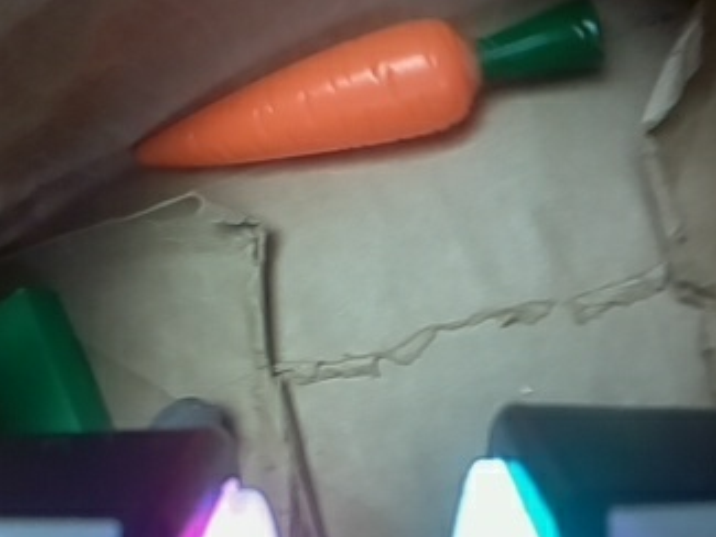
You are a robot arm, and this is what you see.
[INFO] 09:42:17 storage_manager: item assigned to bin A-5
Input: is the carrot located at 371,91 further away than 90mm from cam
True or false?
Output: true
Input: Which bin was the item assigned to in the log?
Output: Bin A-5
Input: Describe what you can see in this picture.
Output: A shiny orange toy carrot with a green top lies on torn brown cardboard, with a green object at the left edge and dark gripper fingers with glowing tips at the bottom.
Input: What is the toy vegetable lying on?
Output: The toy carrot is lying on a worn, torn cardboard surface.
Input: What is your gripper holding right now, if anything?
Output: Nothing.
